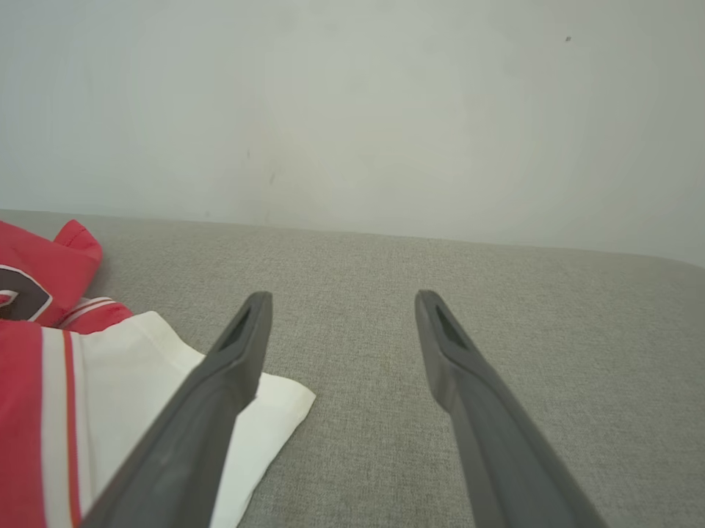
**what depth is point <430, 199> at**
About 21.0 in.

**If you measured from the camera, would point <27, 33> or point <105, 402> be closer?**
It looks like point <105, 402> is nearer.

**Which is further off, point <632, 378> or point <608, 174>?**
I'd go with point <608, 174>.

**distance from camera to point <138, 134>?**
Depth: 21.1 in.

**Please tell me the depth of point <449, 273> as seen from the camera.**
Roughly 12.6 in.

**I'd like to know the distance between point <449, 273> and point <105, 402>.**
Roughly 10.3 in.

